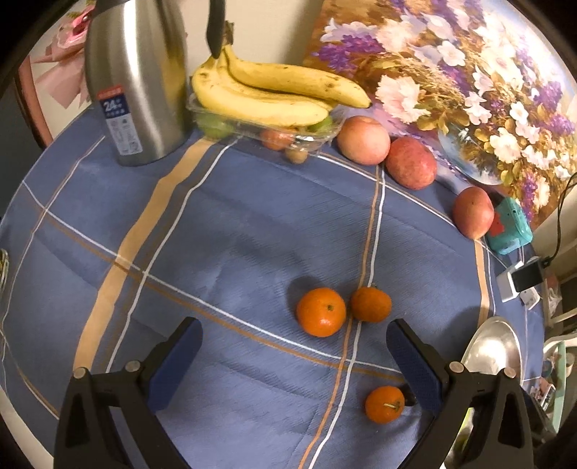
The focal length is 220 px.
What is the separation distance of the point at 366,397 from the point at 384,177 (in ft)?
0.902

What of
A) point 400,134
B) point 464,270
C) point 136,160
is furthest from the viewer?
point 400,134

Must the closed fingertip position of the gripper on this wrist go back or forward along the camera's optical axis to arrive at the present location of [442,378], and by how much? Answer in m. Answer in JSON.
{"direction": "back", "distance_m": 0.074}

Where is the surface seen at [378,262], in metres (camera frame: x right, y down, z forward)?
(0.090, 0.010, 0.220)

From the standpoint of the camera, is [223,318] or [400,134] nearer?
[223,318]

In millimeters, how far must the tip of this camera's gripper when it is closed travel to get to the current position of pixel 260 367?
70

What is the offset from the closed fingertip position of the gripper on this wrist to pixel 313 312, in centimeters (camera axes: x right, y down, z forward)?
(1.6, 1.0, 3.1)

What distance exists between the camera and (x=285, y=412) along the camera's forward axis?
0.488 feet

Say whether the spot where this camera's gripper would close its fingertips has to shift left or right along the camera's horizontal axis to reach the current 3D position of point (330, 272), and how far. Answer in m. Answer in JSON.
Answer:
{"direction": "right", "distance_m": 0.036}

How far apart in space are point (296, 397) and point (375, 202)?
0.227 m

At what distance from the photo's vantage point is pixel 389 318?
0.199m

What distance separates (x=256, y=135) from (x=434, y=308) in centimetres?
28.9

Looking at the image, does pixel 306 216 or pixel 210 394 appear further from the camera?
pixel 306 216

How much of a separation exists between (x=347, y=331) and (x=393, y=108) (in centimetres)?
30.7

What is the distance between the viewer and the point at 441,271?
233 mm

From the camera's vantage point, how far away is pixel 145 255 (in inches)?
6.92

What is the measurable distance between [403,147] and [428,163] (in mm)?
41

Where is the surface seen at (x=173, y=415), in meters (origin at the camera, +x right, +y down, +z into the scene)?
(-0.099, 0.135, 0.128)

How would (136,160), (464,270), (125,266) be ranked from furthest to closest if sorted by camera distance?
(464,270) > (136,160) > (125,266)

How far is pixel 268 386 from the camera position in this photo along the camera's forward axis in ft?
0.512

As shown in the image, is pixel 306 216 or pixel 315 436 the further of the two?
pixel 306 216

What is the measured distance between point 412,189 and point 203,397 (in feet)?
1.143

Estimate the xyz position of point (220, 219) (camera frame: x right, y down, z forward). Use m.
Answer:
(-0.069, -0.033, 0.205)

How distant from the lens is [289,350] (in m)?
0.171

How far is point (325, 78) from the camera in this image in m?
0.189

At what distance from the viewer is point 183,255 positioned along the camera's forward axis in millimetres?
184

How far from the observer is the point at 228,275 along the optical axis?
186mm
